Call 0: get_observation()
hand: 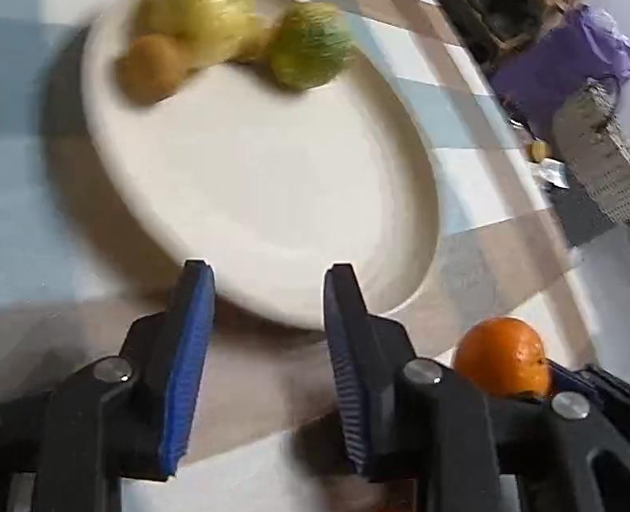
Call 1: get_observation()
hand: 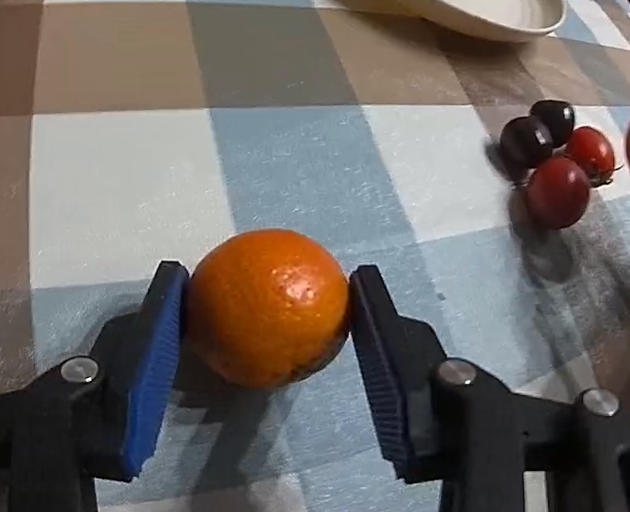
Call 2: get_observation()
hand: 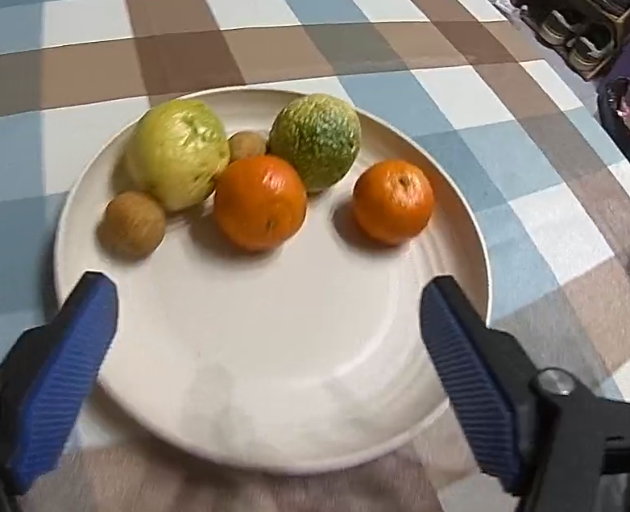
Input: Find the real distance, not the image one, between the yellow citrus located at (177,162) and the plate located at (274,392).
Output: about 0.106 metres
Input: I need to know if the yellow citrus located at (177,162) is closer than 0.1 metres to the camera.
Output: no
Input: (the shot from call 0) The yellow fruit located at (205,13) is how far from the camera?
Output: about 0.187 metres
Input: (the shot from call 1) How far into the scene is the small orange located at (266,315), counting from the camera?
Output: about 0.107 metres
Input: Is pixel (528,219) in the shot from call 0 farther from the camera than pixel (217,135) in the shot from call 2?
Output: yes
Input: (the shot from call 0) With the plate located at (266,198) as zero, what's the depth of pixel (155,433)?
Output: about -0.151 metres
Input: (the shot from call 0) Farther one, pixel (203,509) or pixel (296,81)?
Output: pixel (296,81)
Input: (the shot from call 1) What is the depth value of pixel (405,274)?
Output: about 0.174 metres
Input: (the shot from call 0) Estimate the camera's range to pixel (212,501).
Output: about 0.157 metres
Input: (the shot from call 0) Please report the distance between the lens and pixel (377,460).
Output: about 0.078 metres
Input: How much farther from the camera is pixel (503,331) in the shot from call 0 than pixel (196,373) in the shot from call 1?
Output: 0.034 metres
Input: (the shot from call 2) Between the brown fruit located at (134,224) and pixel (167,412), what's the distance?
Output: about 0.080 metres
